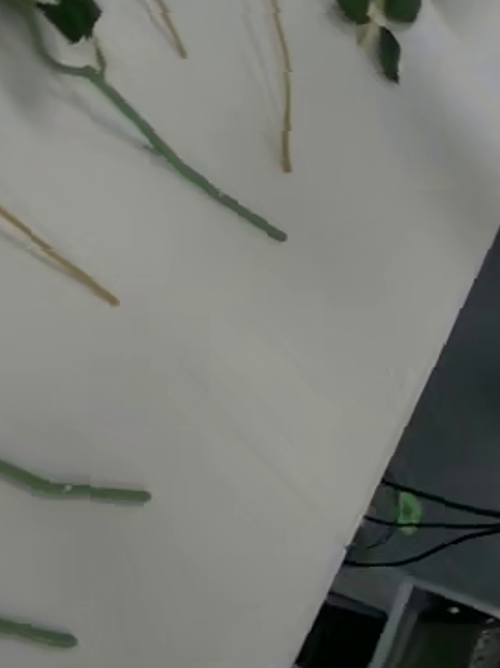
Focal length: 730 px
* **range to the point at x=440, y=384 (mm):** 1807
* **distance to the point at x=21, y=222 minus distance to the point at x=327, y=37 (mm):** -174
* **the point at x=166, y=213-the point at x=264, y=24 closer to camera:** point at x=166, y=213
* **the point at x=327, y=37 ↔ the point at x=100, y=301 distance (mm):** 288
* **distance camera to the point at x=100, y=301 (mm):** 390
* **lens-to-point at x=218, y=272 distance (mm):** 445
